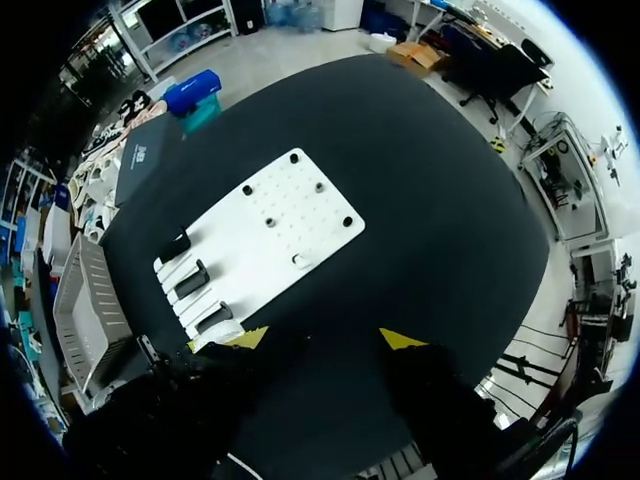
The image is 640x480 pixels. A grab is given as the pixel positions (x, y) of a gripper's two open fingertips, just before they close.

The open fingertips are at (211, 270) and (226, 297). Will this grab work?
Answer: No

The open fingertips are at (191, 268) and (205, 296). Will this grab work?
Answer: Yes

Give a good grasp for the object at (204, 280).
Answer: [[191, 269], [205, 294]]

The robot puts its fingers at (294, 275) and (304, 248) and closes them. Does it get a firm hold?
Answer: Yes

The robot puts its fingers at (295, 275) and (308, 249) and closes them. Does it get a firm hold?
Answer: Yes

